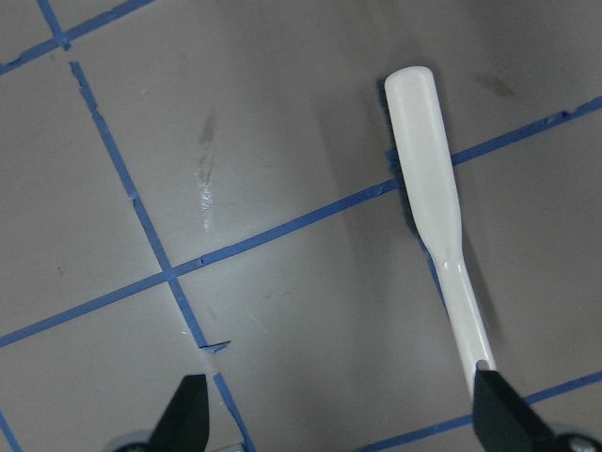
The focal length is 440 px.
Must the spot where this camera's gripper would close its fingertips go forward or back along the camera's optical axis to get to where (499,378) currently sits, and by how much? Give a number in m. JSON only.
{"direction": "back", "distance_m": 0.023}

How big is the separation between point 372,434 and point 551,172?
305 millimetres

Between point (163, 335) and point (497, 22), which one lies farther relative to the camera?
point (163, 335)

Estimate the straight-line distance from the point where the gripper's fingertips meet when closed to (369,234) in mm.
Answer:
261

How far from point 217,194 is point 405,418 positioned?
28.9 centimetres

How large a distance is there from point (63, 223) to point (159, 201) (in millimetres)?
100

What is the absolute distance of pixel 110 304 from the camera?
437 mm

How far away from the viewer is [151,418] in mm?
453

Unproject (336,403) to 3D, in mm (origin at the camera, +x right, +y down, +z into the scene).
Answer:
(33, 176, 438)

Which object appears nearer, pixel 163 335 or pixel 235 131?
pixel 235 131

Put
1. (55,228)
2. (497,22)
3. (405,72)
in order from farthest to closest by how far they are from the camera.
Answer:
(55,228), (497,22), (405,72)

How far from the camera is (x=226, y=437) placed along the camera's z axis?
0.451 metres

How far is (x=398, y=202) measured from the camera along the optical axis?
40.5 centimetres

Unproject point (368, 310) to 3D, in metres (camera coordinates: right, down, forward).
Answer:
(0.063, 0.080, 0.422)

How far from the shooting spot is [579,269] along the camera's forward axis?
404 mm

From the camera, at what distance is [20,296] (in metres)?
0.441

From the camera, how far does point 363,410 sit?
437mm

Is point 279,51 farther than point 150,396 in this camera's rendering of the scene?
No

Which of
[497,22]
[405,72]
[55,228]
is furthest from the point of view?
[55,228]

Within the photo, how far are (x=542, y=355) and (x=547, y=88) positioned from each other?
0.812 feet

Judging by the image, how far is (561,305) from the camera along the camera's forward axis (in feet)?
1.345

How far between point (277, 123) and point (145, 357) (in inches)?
10.57

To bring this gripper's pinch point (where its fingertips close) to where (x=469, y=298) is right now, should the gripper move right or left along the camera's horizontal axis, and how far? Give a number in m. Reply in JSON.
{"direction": "right", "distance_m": 0.128}

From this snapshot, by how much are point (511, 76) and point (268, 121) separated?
0.219 m

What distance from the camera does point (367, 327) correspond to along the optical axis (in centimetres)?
42.4

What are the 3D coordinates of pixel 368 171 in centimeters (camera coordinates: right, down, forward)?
(6.0, -5.2, 40.2)

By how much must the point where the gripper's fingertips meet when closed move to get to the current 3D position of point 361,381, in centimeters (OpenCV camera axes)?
(4.5, 9.5, 27.3)
